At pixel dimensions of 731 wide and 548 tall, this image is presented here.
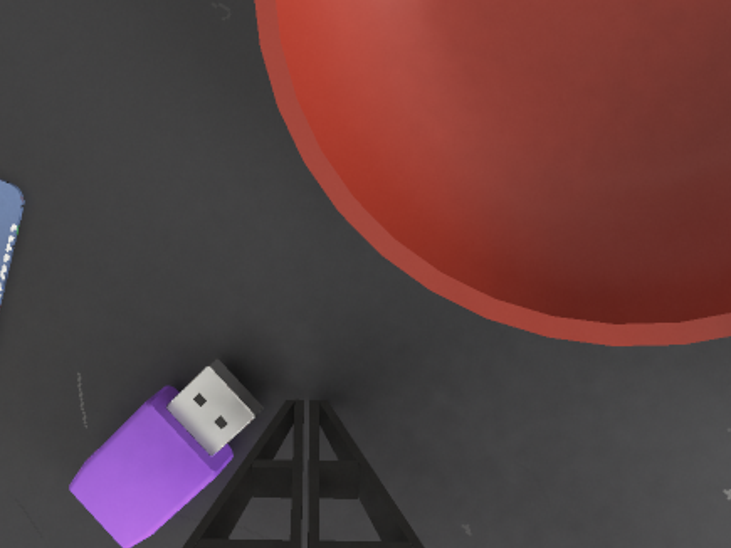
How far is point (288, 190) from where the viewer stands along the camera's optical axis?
149 mm

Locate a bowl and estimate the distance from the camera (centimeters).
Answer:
(570,84), 13.2 centimeters

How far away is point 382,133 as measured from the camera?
0.428ft

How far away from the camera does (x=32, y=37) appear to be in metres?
0.153

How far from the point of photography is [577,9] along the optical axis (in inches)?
5.08

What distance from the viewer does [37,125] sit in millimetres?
156

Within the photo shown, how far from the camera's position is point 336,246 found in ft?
0.489

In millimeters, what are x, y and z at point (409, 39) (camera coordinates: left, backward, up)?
(-6, -133, 35)

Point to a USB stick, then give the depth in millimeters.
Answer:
[165, 454], 154 millimeters

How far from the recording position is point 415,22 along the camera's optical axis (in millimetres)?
133

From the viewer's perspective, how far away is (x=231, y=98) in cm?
14.7

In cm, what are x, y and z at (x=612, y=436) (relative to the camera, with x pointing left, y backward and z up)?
(-3.9, -14.6, -2.6)
